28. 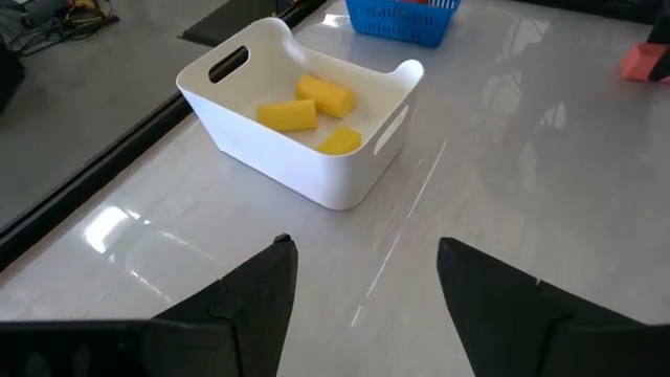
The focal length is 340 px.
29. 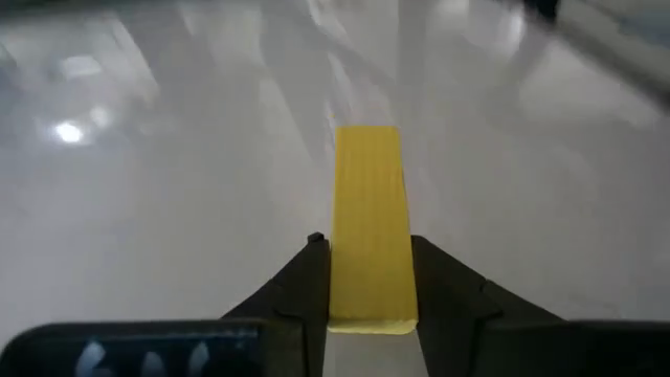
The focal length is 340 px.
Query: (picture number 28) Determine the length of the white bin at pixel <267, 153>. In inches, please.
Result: 8.7 inches
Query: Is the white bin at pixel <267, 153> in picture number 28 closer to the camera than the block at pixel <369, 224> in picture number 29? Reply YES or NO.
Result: NO
